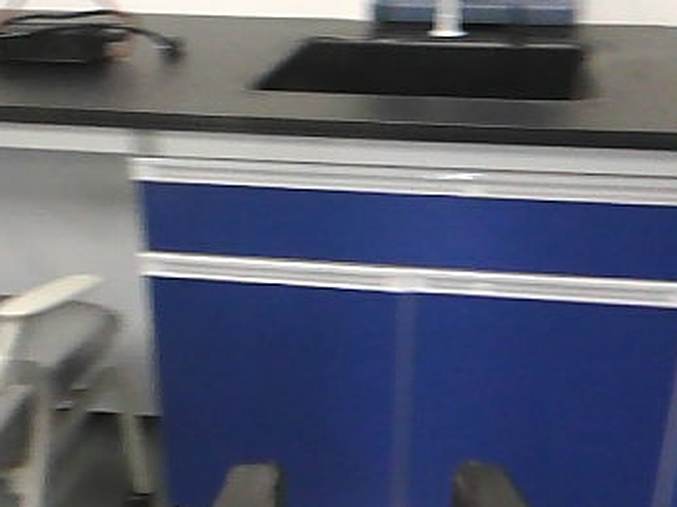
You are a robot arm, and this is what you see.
lens-to-spot at pixel column 569, row 338 distance (metres)	1.31
more distant of the spot at pixel column 226, row 378 / the spot at pixel column 573, row 39	spot at pixel column 573, row 39
farther item, the spot at pixel column 350, row 207 vs the spot at pixel column 371, row 45	spot at pixel column 371, row 45
distance camera to the spot at pixel column 427, row 342 (metres)	1.35
